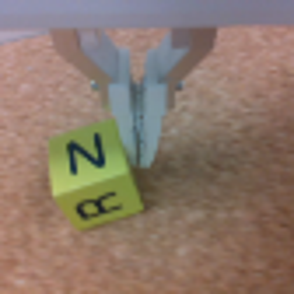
For the yellow block, the width is 1.3 in.
The yellow block appears at a camera distance of 6.2 in.
